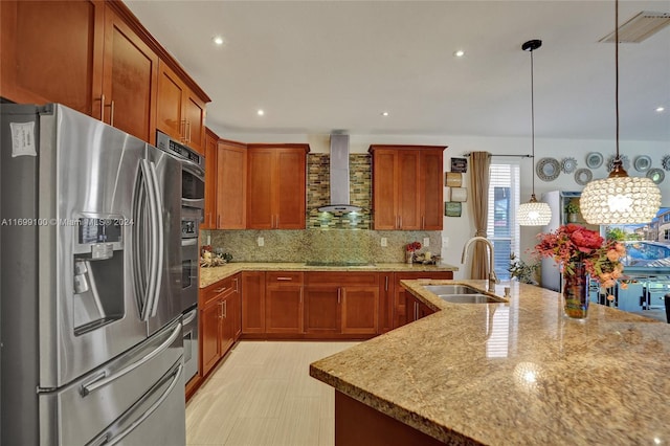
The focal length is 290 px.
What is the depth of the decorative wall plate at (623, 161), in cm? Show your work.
Endpoints: (605, 163), (629, 163)
Physical size ≈ 35.5 cm
Size in the image = 629 - 605 = 24 px
Depth = focal length * physical size / size in the image = 290 * 35.5 / 24 = 429.0 cm
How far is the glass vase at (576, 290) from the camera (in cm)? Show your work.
Endpoints: (576, 262), (576, 318)
Physical size ≈ 29.1 cm
Size in the image = 318 - 262 = 56 px
Depth = focal length * physical size / size in the image = 290 * 29.1 / 56 = 150.7 cm
